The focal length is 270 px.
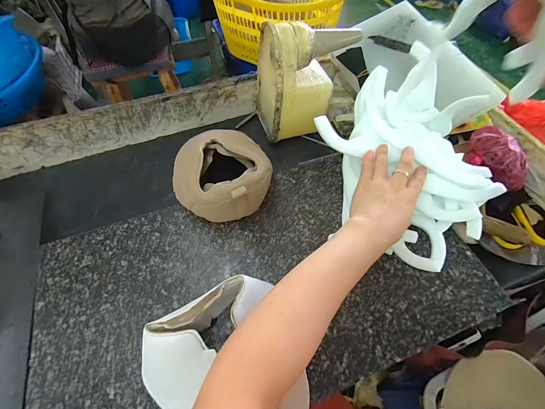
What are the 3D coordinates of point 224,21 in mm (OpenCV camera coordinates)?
(-198, -760, 1134)

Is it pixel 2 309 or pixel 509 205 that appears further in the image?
pixel 509 205

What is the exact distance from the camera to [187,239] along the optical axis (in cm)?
44.9

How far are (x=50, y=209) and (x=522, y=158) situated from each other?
0.814 metres

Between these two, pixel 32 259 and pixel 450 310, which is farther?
pixel 32 259

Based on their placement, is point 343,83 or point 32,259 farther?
point 343,83

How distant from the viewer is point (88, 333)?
1.236ft

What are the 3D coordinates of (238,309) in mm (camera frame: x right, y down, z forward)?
(-38, 119, 308)

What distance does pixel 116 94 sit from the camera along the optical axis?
1161 millimetres

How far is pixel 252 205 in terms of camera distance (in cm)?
42.4

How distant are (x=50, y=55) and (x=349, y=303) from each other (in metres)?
1.596

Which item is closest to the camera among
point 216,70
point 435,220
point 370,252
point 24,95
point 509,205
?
point 370,252

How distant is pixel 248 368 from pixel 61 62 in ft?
5.539

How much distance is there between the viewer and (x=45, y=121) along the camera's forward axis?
19.22 inches

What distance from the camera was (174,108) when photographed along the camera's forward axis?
556mm

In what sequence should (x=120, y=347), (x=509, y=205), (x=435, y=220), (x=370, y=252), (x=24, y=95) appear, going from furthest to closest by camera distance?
(x=24, y=95)
(x=509, y=205)
(x=435, y=220)
(x=120, y=347)
(x=370, y=252)

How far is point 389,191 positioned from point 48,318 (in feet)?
1.656

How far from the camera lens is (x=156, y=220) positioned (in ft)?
1.540

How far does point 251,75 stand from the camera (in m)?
0.559

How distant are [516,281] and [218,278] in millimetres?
460

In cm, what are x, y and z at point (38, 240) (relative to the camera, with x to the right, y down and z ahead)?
(-39.2, 6.1, 45.7)

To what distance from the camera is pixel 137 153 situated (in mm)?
575

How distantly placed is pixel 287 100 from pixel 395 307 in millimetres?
380
